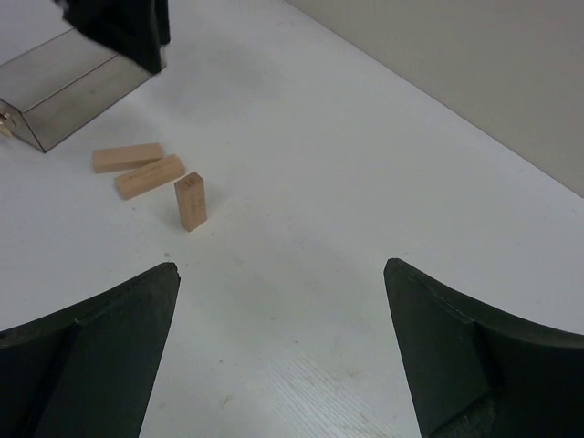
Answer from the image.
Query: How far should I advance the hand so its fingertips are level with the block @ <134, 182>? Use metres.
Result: about 0.211m
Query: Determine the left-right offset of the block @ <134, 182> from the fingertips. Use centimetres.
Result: left: 17.2cm
